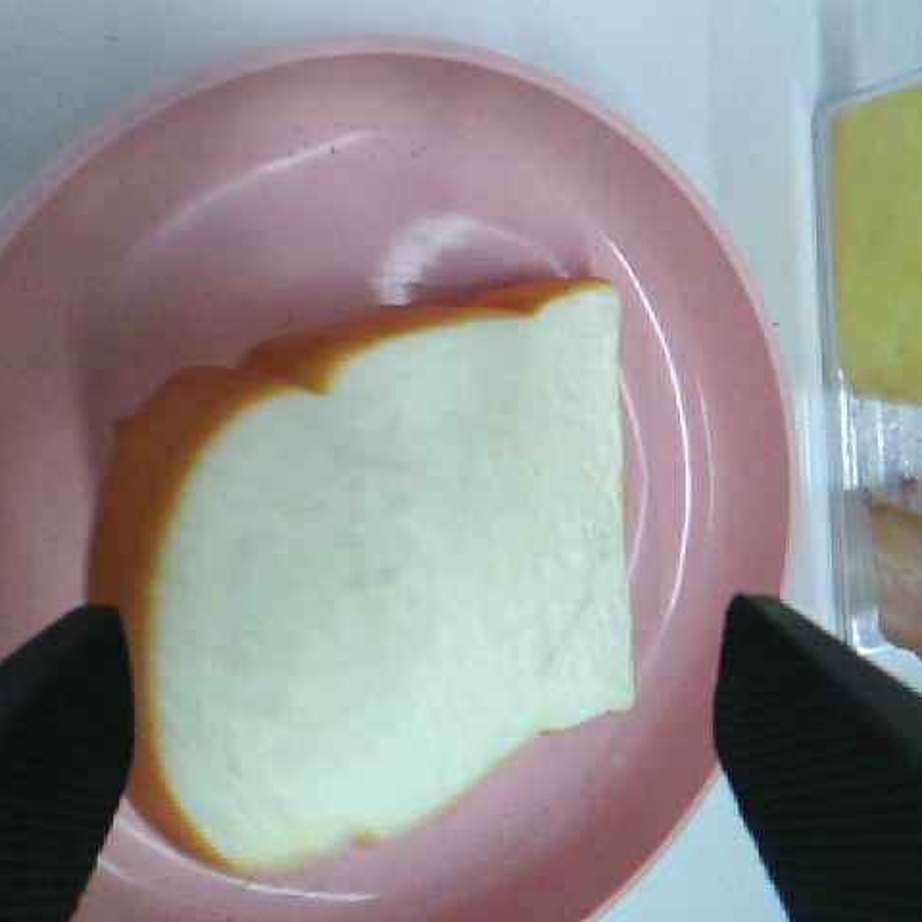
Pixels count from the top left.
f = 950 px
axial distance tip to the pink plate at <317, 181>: 10.7 cm
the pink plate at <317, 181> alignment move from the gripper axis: 2.1 cm to the left; 4.8 cm up
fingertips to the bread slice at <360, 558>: 5.0 cm
